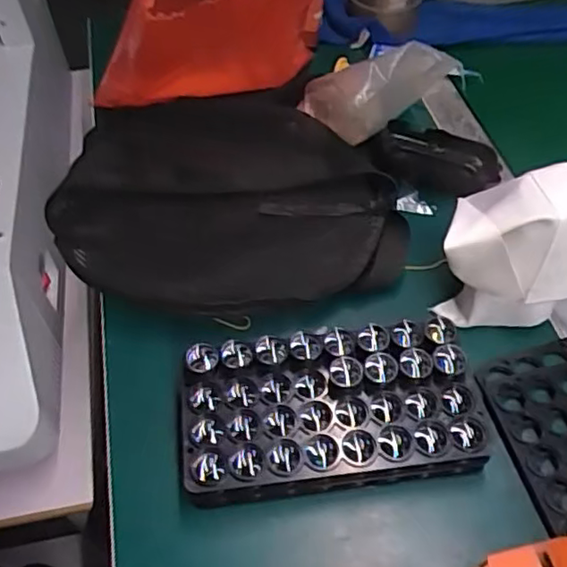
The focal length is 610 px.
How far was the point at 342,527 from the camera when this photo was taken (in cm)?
39.4

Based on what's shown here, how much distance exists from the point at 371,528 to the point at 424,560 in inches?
1.44

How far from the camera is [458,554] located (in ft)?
1.260

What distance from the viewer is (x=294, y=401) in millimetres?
407

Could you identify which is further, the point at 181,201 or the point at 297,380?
the point at 181,201

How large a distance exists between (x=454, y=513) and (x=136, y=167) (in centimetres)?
38.3

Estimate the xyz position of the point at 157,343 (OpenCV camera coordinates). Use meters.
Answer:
(-0.097, 0.047, 0.471)

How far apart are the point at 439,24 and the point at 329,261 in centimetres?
36.4

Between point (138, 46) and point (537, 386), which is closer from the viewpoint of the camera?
point (537, 386)

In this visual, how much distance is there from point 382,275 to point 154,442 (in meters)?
0.221

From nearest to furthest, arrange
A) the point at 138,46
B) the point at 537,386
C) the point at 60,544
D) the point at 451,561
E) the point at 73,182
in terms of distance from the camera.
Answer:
1. the point at 451,561
2. the point at 537,386
3. the point at 138,46
4. the point at 73,182
5. the point at 60,544

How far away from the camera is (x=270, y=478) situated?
0.378 m

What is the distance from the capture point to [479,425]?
0.395 m

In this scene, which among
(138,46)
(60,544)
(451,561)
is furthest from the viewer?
(60,544)

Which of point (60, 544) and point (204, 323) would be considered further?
point (60, 544)

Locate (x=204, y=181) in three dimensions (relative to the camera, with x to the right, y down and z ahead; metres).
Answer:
(-0.070, -0.091, 0.539)

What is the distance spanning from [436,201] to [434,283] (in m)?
0.086

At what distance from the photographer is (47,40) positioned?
0.894m

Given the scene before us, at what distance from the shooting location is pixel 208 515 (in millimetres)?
403

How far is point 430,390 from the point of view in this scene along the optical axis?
40.5 cm

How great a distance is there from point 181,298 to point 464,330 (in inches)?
8.69

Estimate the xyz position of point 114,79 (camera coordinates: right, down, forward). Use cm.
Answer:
(-16.0, -19.4, 57.6)

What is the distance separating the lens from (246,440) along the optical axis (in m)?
0.390
